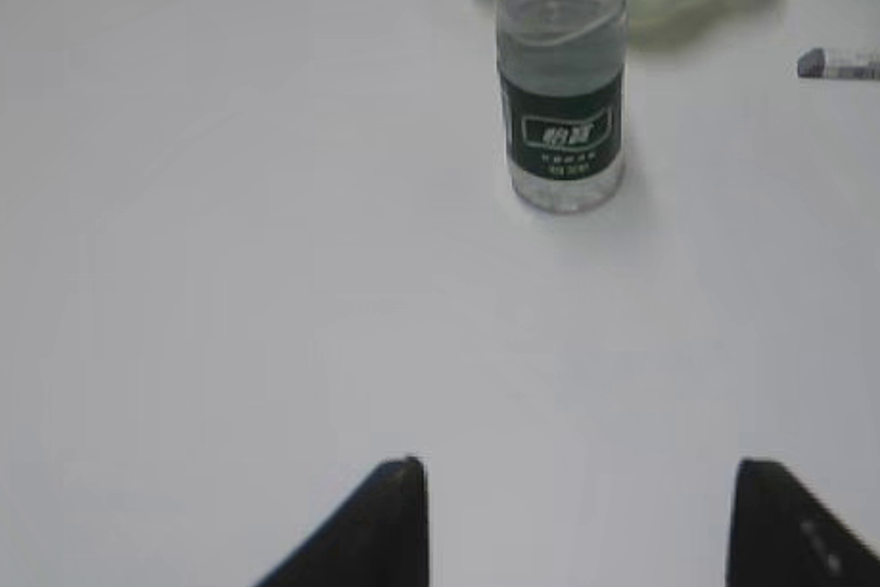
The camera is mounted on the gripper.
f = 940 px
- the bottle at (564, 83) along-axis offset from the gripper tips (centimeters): 32
